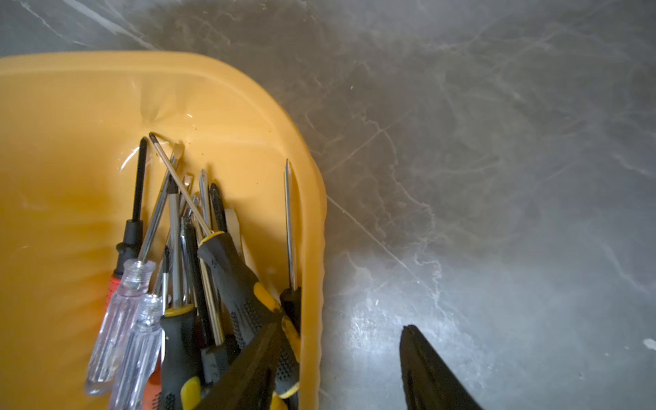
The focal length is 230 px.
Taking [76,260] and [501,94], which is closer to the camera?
[501,94]

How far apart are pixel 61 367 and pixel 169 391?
7.0 cm

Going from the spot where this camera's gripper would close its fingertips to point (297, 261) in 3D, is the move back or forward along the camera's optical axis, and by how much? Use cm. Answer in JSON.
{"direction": "forward", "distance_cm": 4.9}

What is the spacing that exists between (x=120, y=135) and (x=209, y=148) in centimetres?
5.6

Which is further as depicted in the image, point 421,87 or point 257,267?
point 257,267

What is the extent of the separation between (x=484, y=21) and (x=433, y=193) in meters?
0.084

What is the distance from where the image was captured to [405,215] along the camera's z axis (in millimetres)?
131

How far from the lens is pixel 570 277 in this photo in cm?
12.1

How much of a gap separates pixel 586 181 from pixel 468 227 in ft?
0.193

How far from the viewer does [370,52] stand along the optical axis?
0.411 feet

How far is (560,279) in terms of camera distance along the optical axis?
4.81 inches

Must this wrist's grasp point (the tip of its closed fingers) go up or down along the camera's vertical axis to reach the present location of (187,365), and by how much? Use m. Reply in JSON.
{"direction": "down", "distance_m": 0.035}

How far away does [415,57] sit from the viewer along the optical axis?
12.2 centimetres

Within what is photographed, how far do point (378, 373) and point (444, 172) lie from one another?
121 mm

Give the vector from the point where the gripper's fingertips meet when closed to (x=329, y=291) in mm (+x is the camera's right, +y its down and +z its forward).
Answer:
(-1, -1, 48)

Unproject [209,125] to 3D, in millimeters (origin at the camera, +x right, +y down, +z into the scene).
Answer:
(-73, -45, 140)

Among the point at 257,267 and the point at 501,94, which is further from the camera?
the point at 257,267

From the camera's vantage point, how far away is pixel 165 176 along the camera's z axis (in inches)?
5.94

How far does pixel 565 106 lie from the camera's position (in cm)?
11.4

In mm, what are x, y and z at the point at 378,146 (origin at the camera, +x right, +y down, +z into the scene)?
(27, -31, 130)

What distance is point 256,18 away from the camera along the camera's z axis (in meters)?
0.133

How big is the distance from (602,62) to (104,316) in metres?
0.315

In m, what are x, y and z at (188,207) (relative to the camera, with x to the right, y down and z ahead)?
(-0.090, 0.001, 0.146)

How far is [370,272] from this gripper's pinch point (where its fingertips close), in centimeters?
5.1

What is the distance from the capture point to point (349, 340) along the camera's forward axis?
0.476 feet
